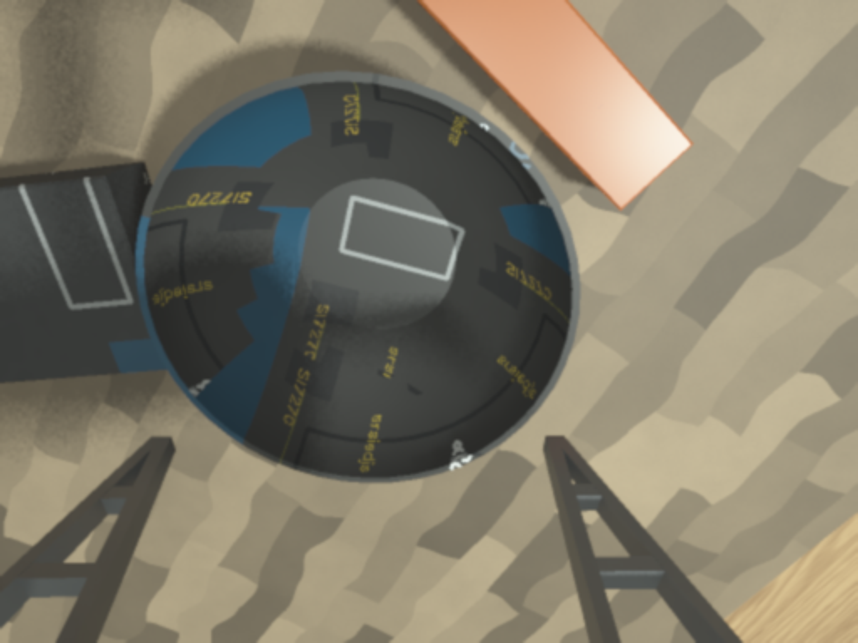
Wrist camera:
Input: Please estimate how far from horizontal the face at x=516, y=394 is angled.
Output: about 68 deg
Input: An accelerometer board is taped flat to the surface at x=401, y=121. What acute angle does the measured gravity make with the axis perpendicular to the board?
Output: about 54 deg
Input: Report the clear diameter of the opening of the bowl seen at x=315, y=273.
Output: about 11.5 centimeters
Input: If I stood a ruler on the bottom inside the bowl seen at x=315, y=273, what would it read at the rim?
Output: about 4.4 centimeters
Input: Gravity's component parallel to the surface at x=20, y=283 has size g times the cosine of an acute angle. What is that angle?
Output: about 90 deg
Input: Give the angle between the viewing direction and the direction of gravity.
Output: about 26 deg
